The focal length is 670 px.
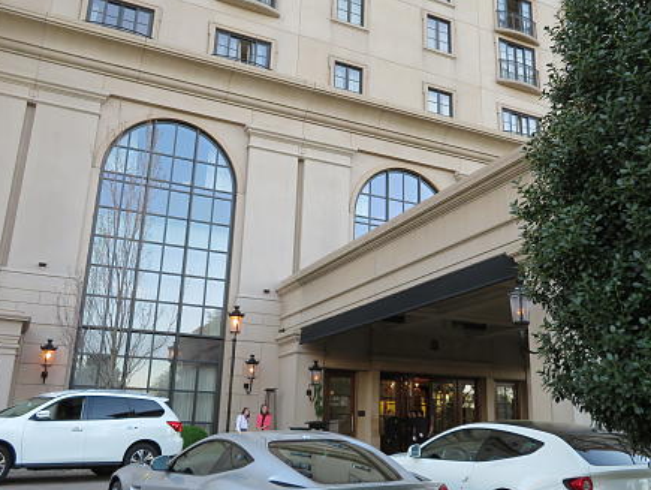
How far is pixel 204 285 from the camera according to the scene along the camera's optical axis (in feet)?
78.7

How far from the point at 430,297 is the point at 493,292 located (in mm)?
2328

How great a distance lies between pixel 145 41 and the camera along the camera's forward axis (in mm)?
23930

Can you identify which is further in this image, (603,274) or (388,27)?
(388,27)

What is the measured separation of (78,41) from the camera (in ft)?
77.0

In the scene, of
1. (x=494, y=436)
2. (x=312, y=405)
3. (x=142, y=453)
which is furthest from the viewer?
(x=312, y=405)

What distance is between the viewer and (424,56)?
95.6 feet

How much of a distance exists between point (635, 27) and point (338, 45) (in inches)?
934

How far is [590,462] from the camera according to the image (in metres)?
6.67

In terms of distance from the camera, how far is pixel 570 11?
19.2ft

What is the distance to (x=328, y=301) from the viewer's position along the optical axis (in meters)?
19.8

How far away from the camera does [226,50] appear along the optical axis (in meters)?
25.9

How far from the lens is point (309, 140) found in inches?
1029

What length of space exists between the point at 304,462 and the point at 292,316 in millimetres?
17095

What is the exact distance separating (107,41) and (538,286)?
21.5 m

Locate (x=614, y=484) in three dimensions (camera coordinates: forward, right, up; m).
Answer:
(6.53, 2.89, -2.40)

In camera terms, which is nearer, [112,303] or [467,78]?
[112,303]

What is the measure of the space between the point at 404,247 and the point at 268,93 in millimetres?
12610

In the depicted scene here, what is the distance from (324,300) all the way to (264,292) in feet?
14.8

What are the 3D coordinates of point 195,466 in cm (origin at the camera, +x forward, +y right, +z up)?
(663, -125, -215)

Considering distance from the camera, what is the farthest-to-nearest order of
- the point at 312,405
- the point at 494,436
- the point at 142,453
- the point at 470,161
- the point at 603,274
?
the point at 470,161
the point at 312,405
the point at 142,453
the point at 494,436
the point at 603,274

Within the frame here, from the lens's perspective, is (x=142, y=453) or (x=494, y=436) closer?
(x=494, y=436)

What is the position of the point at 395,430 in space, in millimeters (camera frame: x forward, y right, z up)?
(23855, 2533, -6628)
